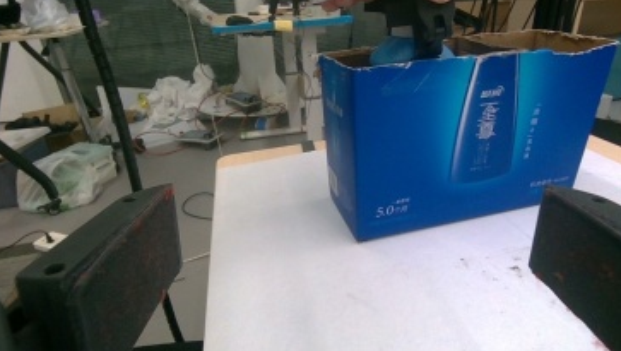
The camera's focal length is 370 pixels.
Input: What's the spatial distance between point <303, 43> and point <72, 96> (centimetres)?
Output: about 183 cm
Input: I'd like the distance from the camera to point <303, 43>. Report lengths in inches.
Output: about 95 in
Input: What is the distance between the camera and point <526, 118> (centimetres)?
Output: about 42 cm
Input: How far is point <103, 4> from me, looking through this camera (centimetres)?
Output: about 307 cm
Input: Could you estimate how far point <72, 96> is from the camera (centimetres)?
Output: about 285 cm
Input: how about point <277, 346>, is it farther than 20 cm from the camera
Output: yes
